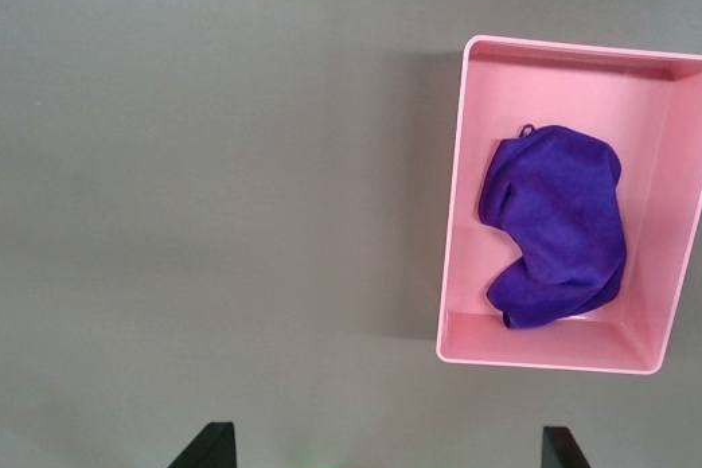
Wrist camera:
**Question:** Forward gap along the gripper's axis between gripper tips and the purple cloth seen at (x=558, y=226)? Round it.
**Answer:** Approx. 42 centimetres.

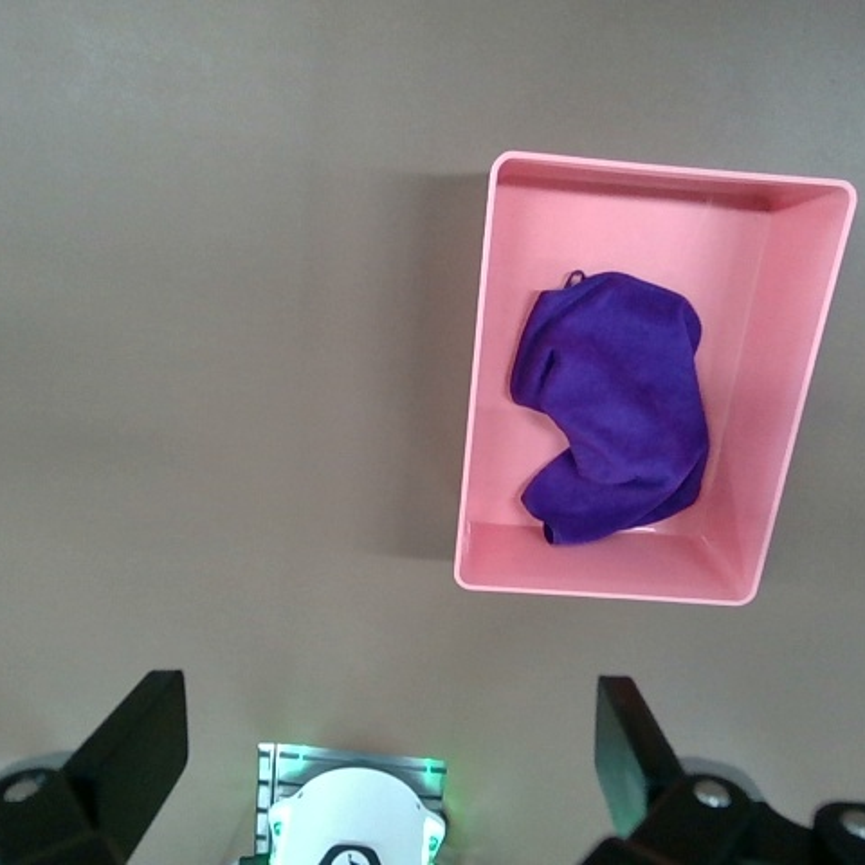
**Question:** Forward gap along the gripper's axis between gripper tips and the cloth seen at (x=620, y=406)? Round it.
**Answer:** Approx. 42 centimetres.

